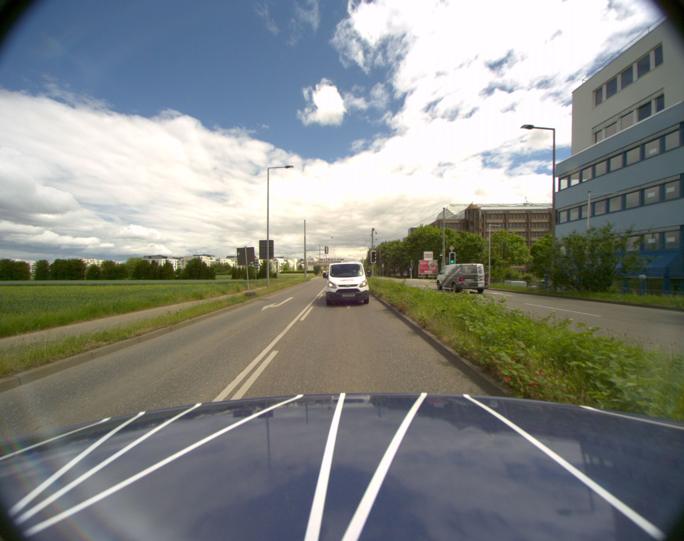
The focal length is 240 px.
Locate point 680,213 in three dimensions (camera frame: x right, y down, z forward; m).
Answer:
(23.99, -4.26, 17.09)

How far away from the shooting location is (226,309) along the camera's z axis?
10.2m

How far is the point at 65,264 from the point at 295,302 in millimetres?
77798

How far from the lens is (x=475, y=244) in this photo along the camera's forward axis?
1987 inches

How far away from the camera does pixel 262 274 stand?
182 ft

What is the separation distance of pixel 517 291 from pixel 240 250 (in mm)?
18102

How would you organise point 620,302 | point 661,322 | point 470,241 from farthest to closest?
point 470,241
point 620,302
point 661,322

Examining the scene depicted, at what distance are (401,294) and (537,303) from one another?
21.9 feet

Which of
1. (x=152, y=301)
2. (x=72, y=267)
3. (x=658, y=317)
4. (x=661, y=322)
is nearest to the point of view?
(x=661, y=322)

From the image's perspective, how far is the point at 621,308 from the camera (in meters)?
9.81

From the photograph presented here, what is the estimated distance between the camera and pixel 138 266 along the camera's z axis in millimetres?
56969

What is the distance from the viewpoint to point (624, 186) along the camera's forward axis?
20.5 metres

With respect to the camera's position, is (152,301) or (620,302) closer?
(620,302)

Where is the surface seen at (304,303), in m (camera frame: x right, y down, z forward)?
(-2.04, 1.59, 12.76)

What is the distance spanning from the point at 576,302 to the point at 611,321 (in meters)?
5.09

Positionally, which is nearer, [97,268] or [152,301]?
[152,301]

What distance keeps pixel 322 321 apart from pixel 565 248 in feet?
47.2

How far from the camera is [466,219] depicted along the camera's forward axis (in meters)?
78.6

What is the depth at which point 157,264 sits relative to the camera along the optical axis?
5766cm

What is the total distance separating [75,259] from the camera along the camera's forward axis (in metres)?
57.8

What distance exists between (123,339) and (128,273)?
70156 mm

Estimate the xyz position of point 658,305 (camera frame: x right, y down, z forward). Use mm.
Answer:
(12042, 1225, 9185)

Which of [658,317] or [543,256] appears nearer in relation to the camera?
[658,317]
